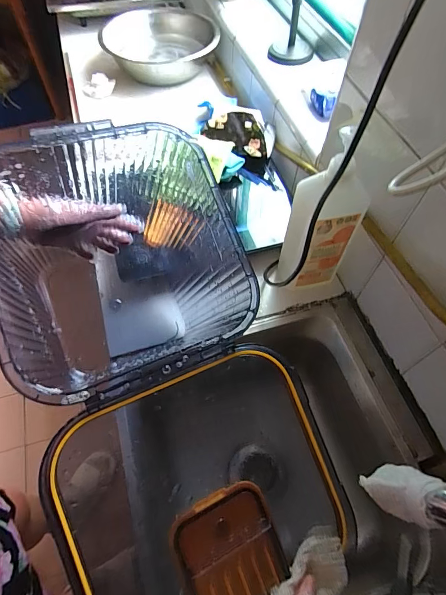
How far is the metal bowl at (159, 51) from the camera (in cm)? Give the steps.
Edge pixels: (98, 41), (219, 41)
Actual size ≈ 35.1 cm
Size in pixels = 219 − 98 = 121 px
Focal length ≈ 350 px
Distance from the camera = focal length × actual size / size in pixels = 350 × 35.1 / 121 = 101.5 cm
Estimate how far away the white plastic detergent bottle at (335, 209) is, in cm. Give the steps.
Edge pixels: (350, 124), (305, 287)
Actual size ≈ 28.0 cm
Size in pixels = √((350 − 305)² + (287 − 124)²) = 169 px
Distance from the camera = focal length × actual size / size in pixels = 350 × 28.0 / 169 = 58.0 cm
